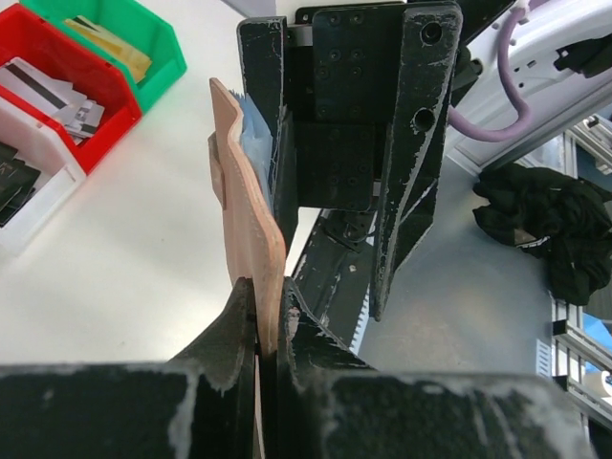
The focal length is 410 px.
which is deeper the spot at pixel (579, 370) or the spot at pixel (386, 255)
spot at pixel (579, 370)
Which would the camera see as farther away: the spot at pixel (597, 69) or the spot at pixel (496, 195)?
spot at pixel (496, 195)
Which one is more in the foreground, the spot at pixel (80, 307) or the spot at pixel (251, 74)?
spot at pixel (251, 74)
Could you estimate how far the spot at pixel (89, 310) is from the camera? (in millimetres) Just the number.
431
